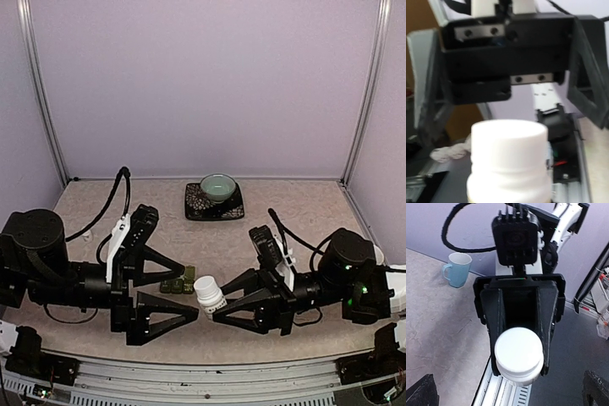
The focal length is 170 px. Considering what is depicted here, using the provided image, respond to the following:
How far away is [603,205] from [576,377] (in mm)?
607

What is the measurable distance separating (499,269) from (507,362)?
0.120 metres

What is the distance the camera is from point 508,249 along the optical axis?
13.7cm

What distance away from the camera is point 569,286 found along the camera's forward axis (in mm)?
745

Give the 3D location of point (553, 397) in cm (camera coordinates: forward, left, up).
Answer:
(42.0, -12.5, -25.5)

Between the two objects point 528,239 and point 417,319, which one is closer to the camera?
point 528,239

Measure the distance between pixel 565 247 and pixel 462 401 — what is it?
0.633 m

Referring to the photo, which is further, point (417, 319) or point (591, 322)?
point (591, 322)

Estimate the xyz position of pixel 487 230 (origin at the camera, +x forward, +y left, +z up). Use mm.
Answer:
(679, 83, 306)

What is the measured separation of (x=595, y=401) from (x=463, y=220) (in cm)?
76.0

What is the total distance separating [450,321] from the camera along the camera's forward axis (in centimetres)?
51.1

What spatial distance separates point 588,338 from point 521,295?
57.3cm

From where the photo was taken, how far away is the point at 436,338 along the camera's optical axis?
45.2 centimetres

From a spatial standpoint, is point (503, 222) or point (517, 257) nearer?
point (503, 222)

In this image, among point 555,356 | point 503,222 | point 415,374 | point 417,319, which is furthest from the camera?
point 555,356

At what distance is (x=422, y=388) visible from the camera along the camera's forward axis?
7.8cm

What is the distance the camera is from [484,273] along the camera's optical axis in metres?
0.796

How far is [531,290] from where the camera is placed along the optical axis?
6.66 inches

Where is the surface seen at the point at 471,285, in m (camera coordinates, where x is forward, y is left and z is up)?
(0.664, 0.141, 0.075)

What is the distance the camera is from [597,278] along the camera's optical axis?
0.658 metres

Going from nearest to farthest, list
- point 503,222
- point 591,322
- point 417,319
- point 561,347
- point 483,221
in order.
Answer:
point 503,222 → point 417,319 → point 561,347 → point 483,221 → point 591,322

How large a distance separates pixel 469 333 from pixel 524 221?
431mm

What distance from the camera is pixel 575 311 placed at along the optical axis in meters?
0.739
